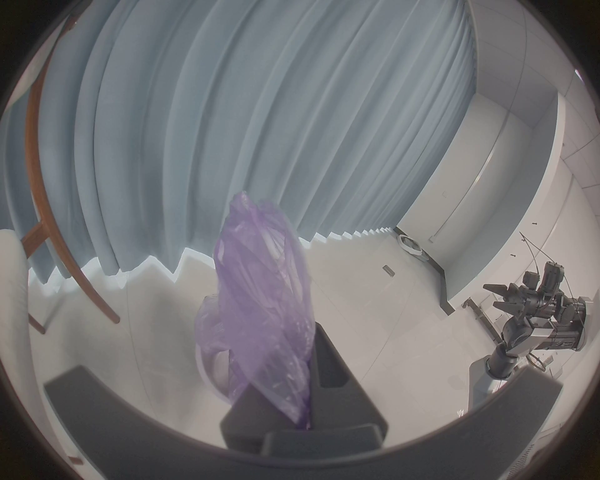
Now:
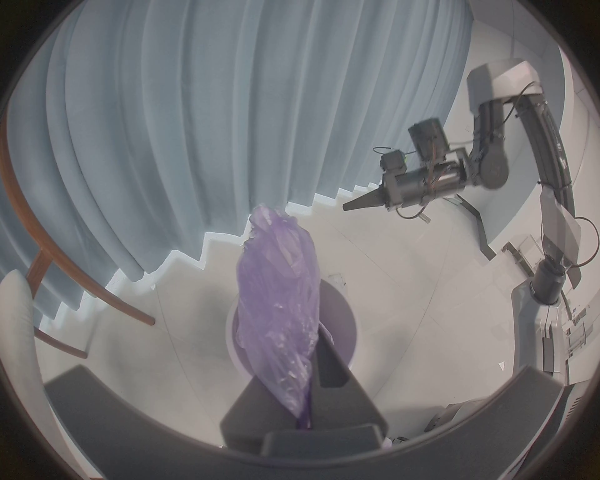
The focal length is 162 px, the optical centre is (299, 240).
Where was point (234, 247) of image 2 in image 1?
[207, 269]
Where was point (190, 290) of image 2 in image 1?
[159, 299]
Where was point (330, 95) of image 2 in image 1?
[325, 153]
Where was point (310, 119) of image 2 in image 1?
[303, 170]
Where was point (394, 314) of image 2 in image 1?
[347, 355]
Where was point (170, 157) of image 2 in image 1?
[176, 174]
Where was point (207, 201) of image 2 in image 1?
[194, 220]
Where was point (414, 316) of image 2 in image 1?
[366, 360]
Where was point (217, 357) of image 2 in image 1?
[174, 368]
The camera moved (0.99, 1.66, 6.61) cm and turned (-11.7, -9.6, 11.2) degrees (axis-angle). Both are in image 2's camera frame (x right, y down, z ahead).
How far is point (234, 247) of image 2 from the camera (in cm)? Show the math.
In image 1: (207, 269)
Lens distortion: too large to triangulate
Depth ≈ 62.9 cm
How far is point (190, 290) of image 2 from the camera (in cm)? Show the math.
In image 1: (159, 299)
Lens distortion: too large to triangulate
Depth ≈ 47.4 cm
